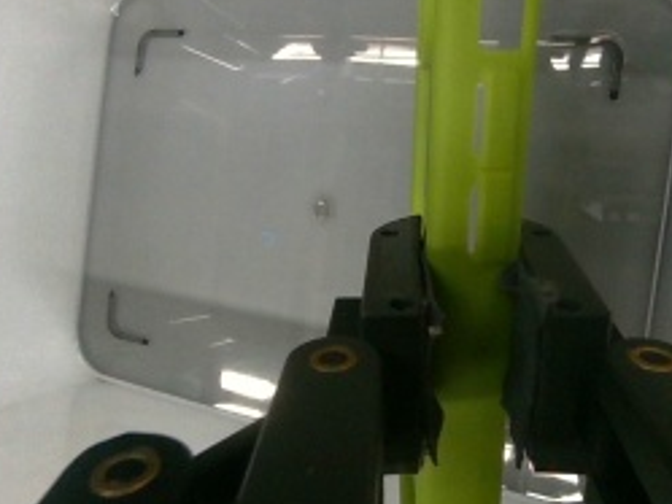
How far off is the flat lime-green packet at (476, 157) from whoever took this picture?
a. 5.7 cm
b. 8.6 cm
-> b. 8.6 cm
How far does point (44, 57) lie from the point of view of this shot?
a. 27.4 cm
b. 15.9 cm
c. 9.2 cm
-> a. 27.4 cm
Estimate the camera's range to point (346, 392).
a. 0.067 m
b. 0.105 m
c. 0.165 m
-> a. 0.067 m
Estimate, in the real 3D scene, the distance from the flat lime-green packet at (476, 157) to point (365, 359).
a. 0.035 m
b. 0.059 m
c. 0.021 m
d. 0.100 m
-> a. 0.035 m
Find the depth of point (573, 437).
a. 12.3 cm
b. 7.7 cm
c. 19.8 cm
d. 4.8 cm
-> b. 7.7 cm
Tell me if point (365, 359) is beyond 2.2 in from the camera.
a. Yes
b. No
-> a. Yes
